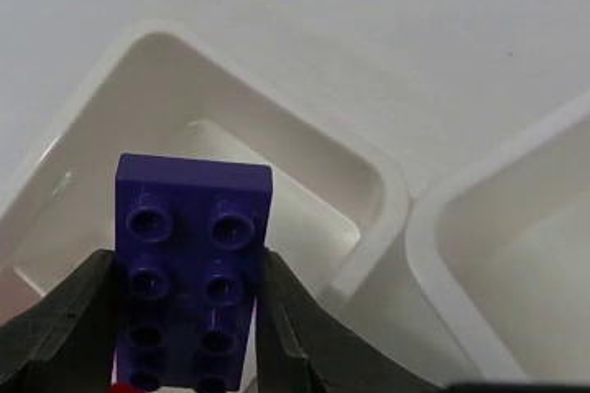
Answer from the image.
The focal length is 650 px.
After a 1 in push forward along its pointing axis, is the end effector still shy of the narrow tray at (x=165, y=45)?

Yes

What's the left-right separation from the fingertips to the narrow tray at (x=165, y=45) (inches)? Digits only. Positive means right.

-0.3

